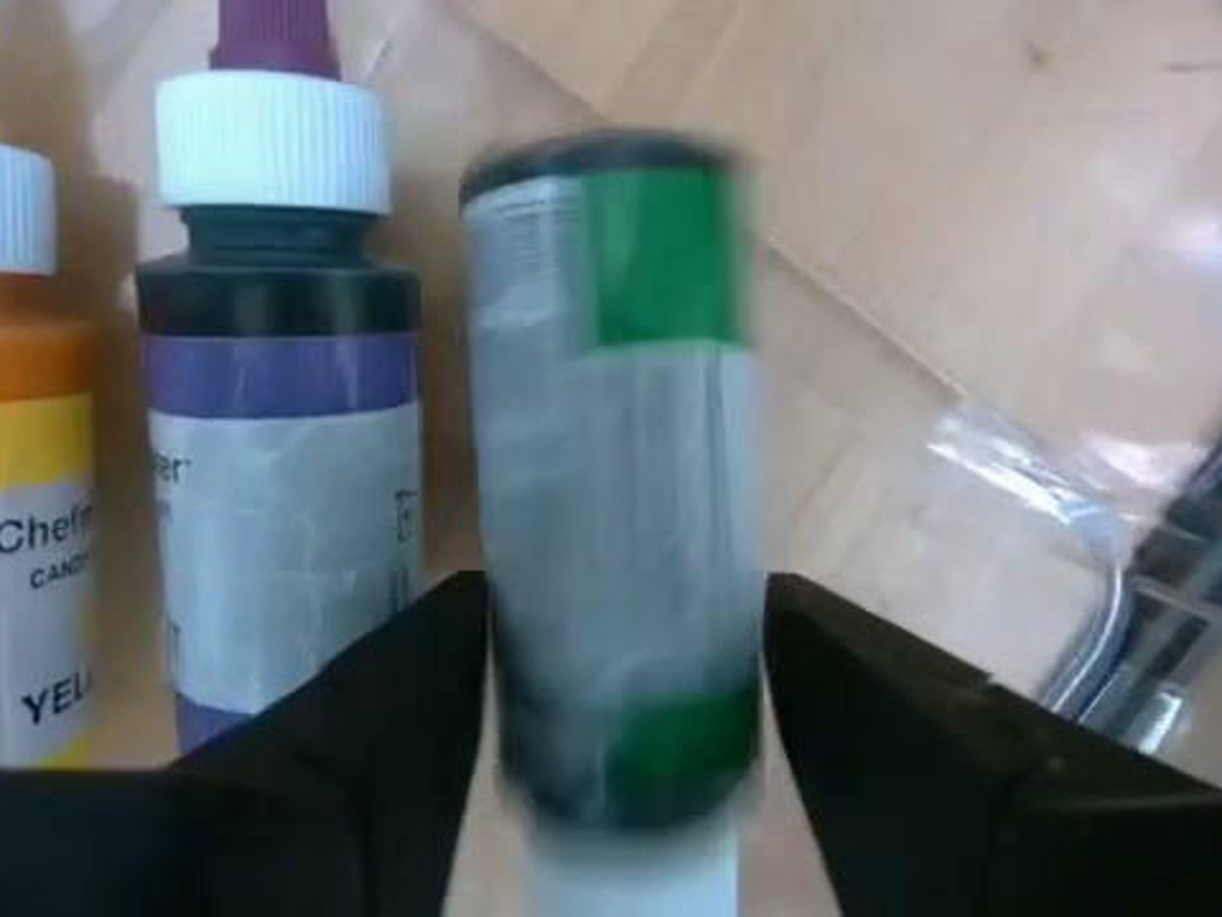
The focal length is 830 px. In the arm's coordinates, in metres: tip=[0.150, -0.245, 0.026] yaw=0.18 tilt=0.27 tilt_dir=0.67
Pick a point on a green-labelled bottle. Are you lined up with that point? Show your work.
Green-labelled bottle: at (602, 459)
Where the gripper would land: (623, 610)
Gap right in the image ≈ -0.009 m
Gap up in the image ≈ 0.025 m
Image right, in the arm's axes = (cos(yaw), sin(yaw)) = (cos(0.18), sin(0.18)) = (0.984, 0.179)
Image up, in the arm's axes = (-sin(yaw), cos(yaw)) = (-0.179, 0.984)
Move = gap right × image right + gap up × image up = -0.009 × (0.984, 0.179) + 0.025 × (-0.179, 0.984) = (-0.013, 0.023) m
New position = tip + move = (0.150, -0.245) + (-0.013, 0.023) = (0.137, -0.222) m
Length of the move = √((-0.013)² + 0.023²) = 0.026 m
Lined up (within 0.02 m)? 0.026 ≥ 0.02, so no
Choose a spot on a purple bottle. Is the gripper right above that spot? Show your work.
Purple bottle: at (276, 436)
Where the gripper would land: (623, 610)
Gap right in the image ≈ -0.042 m
Gap up in the image ≈ 0.026 m
Image right, in the arm's axes = (cos(yaw), sin(yaw)) = (cos(0.18), sin(0.18)) = (0.984, 0.179)
Image up, in the arm's axes = (-sin(yaw), cos(yaw)) = (-0.179, 0.984)
Move = gap right × image right + gap up × image up = -0.042 × (0.984, 0.179) + 0.026 × (-0.179, 0.984) = (-0.046, 0.018) m
New position = tip + move = (0.150, -0.245) + (-0.046, 0.018) = (0.104, -0.227) m
Length of the move = √((-0.046)² + 0.018²) = 0.049 m
Lined up (within 0.02 m)? 0.049 ≥ 0.02, so no
